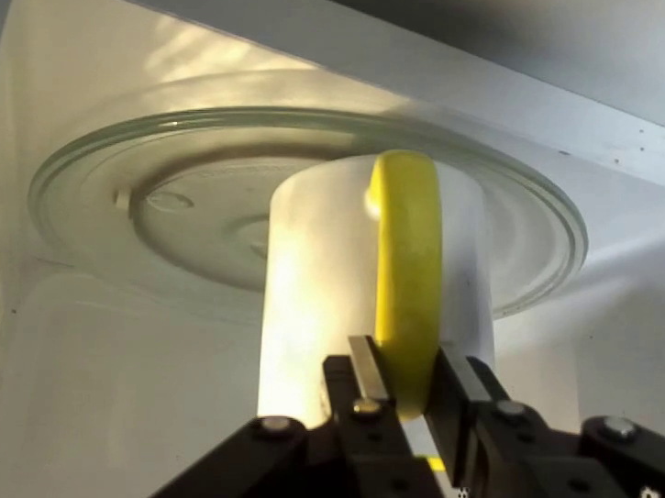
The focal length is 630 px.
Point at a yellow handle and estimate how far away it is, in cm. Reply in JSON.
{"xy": [403, 187], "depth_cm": 16.5}
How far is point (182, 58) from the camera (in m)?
0.20
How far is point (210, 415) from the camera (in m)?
0.45
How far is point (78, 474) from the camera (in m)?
0.41
